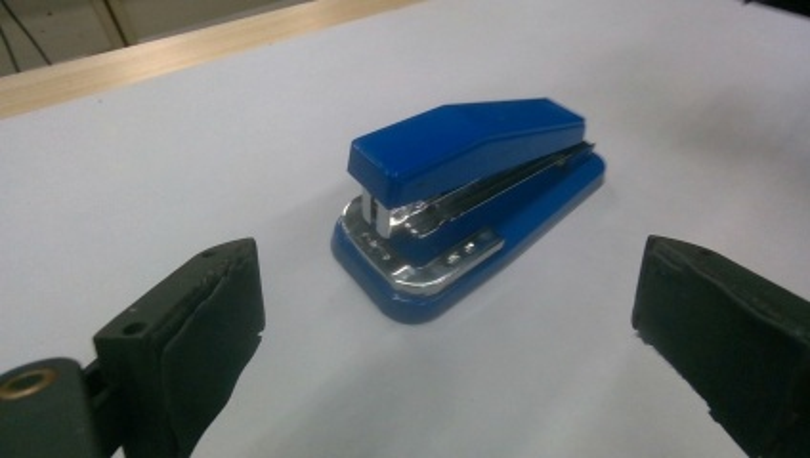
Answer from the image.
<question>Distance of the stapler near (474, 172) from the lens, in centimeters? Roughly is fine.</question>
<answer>Close to 14cm.</answer>
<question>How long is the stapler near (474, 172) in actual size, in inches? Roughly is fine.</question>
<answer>It's 5in long.</answer>
